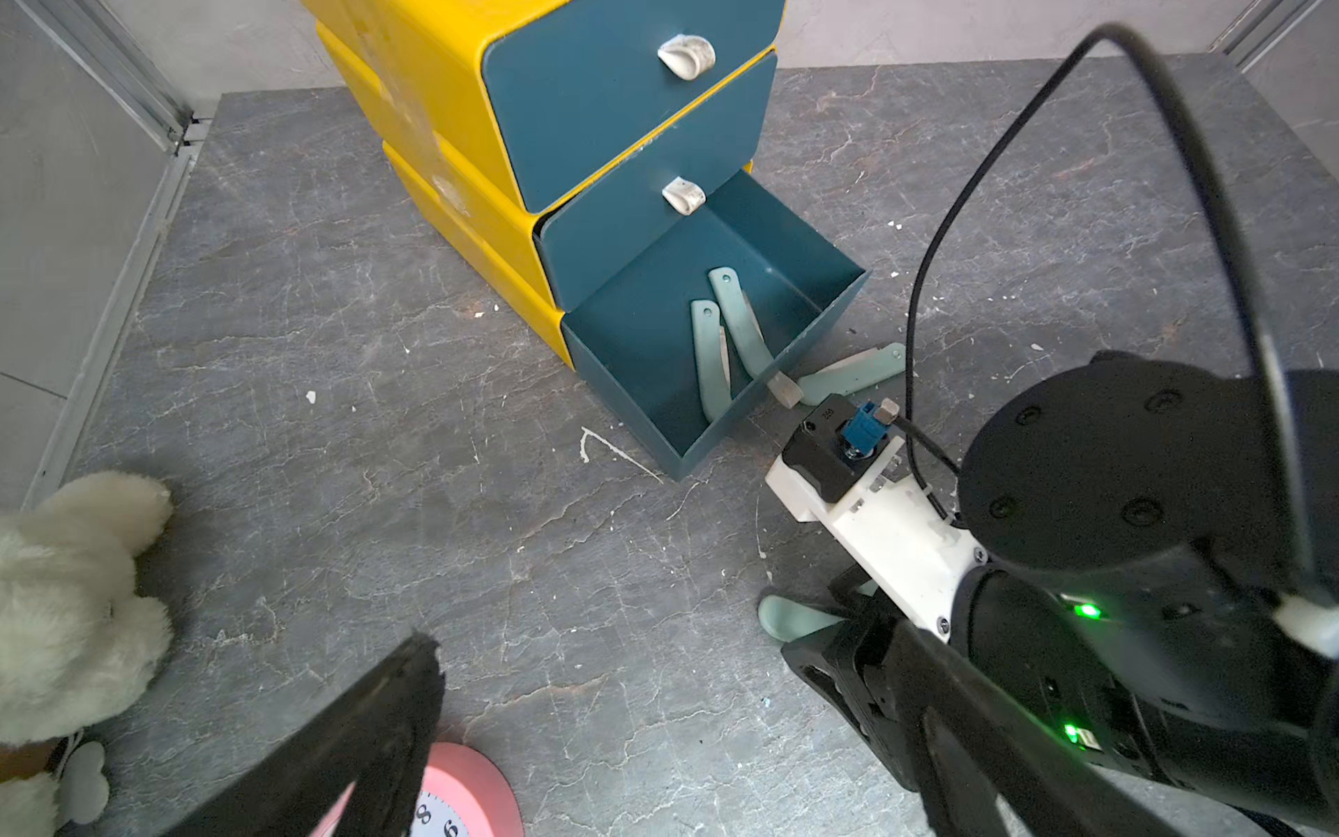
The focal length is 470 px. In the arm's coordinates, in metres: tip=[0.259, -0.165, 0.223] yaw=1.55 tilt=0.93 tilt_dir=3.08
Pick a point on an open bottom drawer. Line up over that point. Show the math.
Open bottom drawer: pixel (637, 342)
Where the gripper would land: (649, 655)
Error right in the image ≈ -0.012 m
Error up in the image ≈ 0.203 m
Image right, in the arm's axes = (cos(yaw), sin(yaw)) = (cos(1.55), sin(1.55)) = (0.021, 1.000)
Image up, in the arm's axes = (-sin(yaw), cos(yaw)) = (-1.000, 0.021)
Move = error right × image right + error up × image up = -0.012 × (0.021, 1.000) + 0.203 × (-1.000, 0.021) = (-0.203, -0.008) m
New position = tip + move = (0.259, -0.165) + (-0.203, -0.008) = (0.056, -0.173) m
Distance to move = √((-0.203)² + (-0.008)²) = 0.203 m
Already lined up (within 0.02 m)? 0.203 ≥ 0.02, so no
